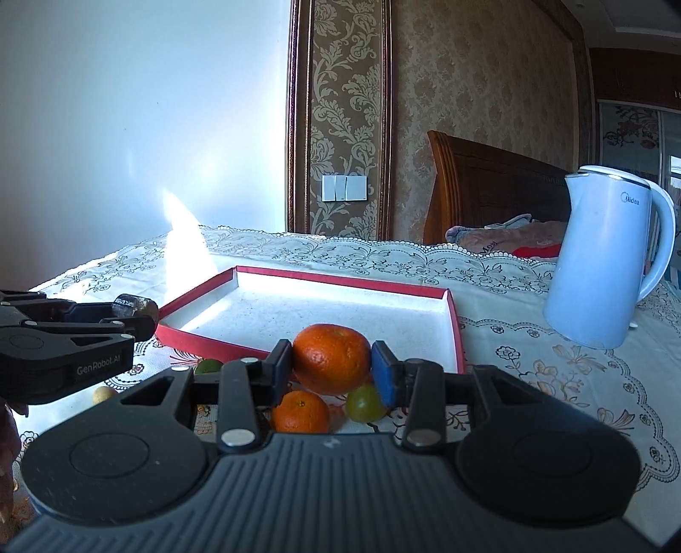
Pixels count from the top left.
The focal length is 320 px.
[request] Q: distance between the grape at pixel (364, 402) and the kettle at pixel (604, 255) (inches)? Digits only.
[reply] 13.5
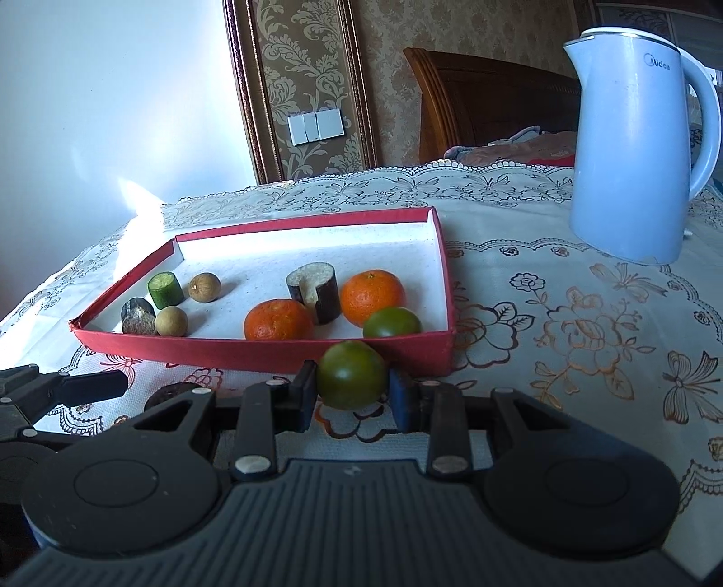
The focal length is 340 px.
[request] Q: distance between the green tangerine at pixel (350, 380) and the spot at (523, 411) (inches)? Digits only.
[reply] 2.7
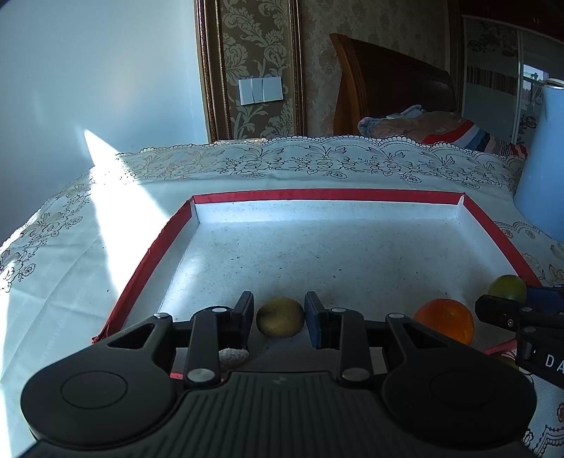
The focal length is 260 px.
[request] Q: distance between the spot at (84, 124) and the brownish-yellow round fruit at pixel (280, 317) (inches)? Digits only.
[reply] 31.0
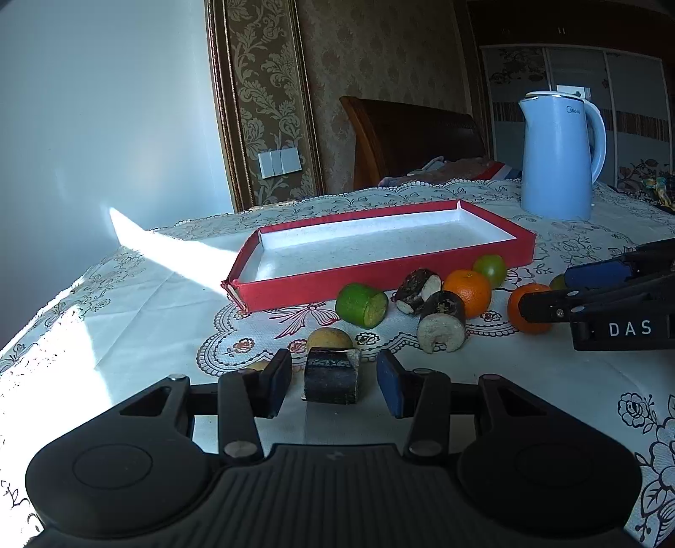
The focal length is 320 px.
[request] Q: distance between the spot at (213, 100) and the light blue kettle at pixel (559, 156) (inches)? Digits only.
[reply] 36.0
